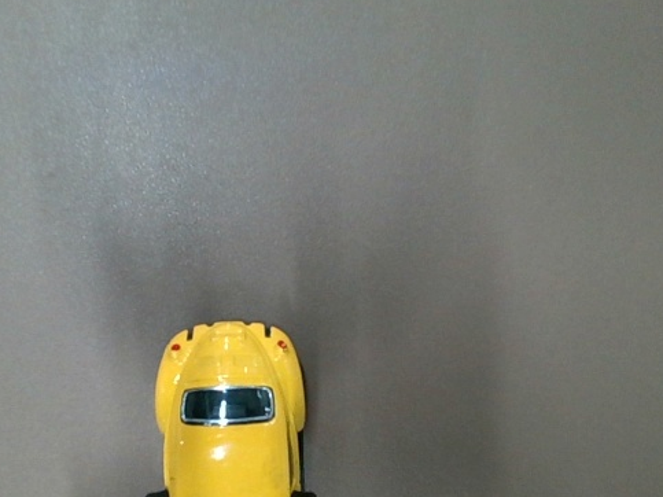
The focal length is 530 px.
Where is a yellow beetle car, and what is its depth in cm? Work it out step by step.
Location: (231, 405)
Edge pixels: (165, 480), (299, 480)
Apparent span = 299 − 165 = 134 px
True span ≈ 3.9 cm
Depth = focal length × true span / apparent span = 530 × 3.9 / 134 = 15.4 cm
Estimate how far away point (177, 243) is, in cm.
17.4
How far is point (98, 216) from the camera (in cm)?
17.1
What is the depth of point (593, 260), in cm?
18.3
